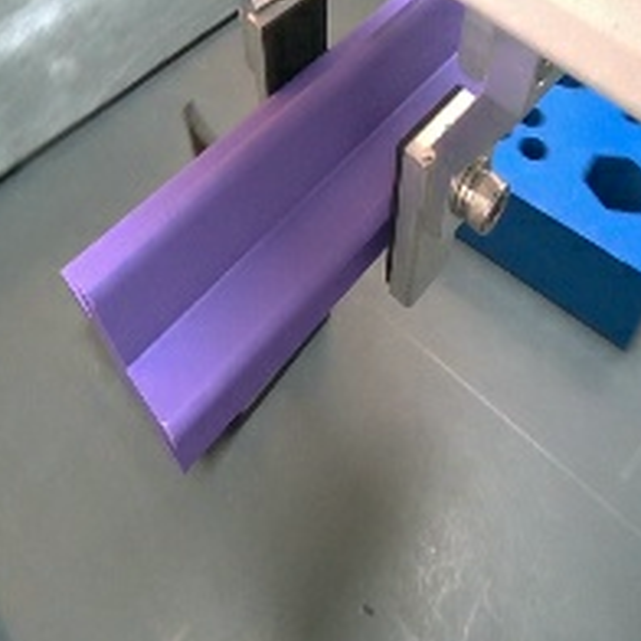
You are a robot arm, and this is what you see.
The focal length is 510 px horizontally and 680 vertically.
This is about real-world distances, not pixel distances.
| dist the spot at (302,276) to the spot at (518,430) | 8.6 inches |
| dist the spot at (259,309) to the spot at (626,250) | 10.0 inches |
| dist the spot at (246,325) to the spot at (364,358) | 8.3 inches |
